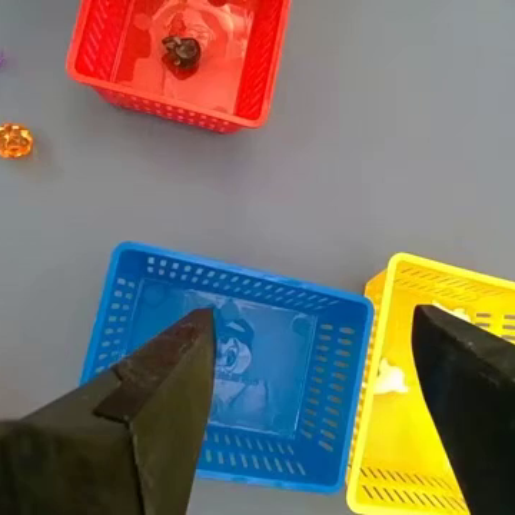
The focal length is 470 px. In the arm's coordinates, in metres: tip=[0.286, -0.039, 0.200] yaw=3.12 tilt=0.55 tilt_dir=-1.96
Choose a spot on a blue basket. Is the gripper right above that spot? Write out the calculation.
Blue basket: at (228, 364)
Where the gripper would land: (217, 329)
Gap right in the image ≈ 0.007 m
Gap up in the image ≈ -0.023 m
Image right, in the arm's axes = (cos(yaw), sin(yaw)) = (cos(3.12), sin(3.12)) = (-1.000, 0.022)
Image up, in the arm's axes = (-sin(yaw), cos(yaw)) = (-0.022, -1.000)
Move = gap right × image right + gap up × image up = 0.007 × (-1.000, 0.022) + (-0.023) × (-0.022, -1.000) = (-0.006, 0.023) m
New position = tip + move = (0.286, -0.039) + (-0.006, 0.023) = (0.280, -0.016) m
Distance to move = √((-0.006)² + 0.023²) = 0.024 m
Lined up (within 0.02 m)? 0.024 ≥ 0.02, so no
